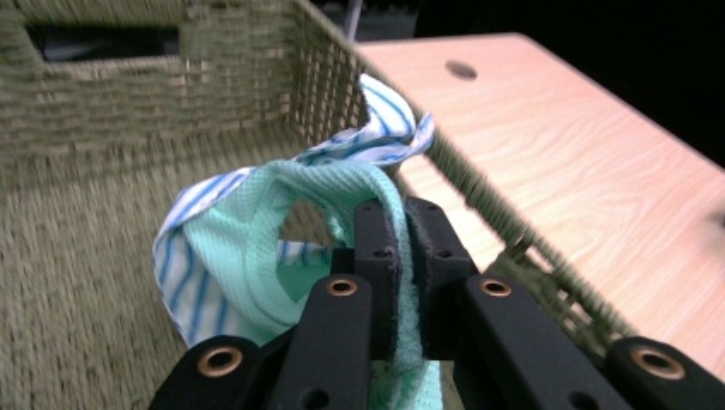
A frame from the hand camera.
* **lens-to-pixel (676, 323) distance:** 30.8 cm
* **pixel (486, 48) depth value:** 60.3 cm
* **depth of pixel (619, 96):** 121.5 cm
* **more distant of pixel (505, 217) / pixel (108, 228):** Pixel (108, 228)
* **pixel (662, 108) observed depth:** 111.5 cm
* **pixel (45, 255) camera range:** 21.9 cm
